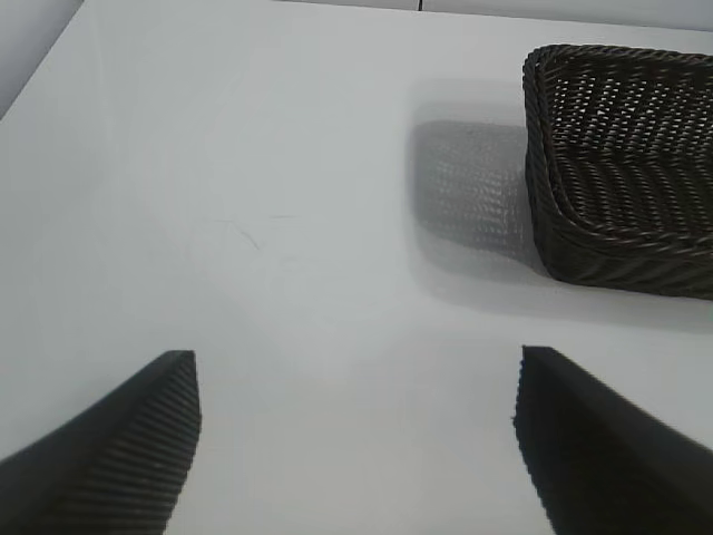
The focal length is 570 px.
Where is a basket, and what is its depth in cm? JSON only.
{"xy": [619, 162], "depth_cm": 50.6}
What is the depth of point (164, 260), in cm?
42.3
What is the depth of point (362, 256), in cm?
43.8
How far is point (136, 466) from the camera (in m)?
0.088
